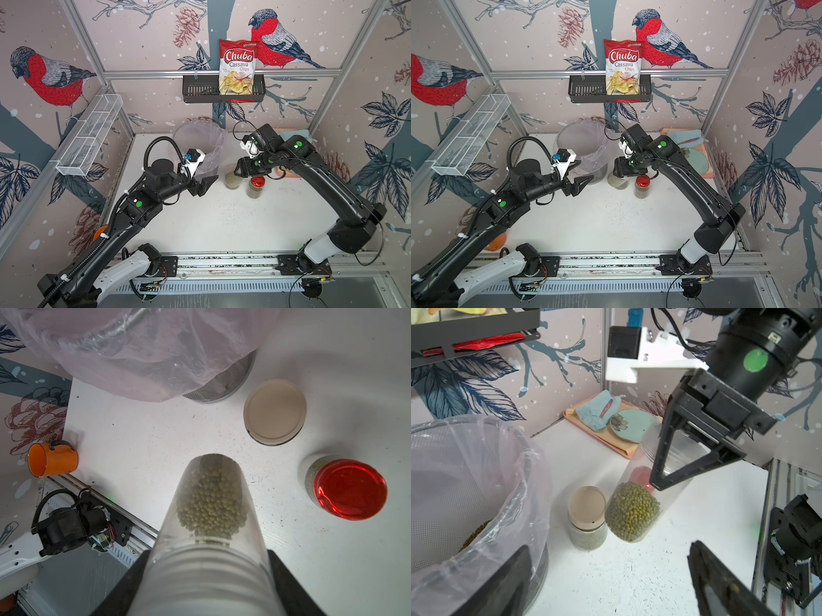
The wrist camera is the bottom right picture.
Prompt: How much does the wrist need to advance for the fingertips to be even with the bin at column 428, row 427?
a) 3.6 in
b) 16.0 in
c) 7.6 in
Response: c

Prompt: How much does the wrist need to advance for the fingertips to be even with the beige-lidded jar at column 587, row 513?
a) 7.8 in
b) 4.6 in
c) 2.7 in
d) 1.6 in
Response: a

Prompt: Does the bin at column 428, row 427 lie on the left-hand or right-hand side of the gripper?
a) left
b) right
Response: a

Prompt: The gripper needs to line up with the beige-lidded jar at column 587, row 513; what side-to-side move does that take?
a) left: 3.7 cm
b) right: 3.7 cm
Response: a

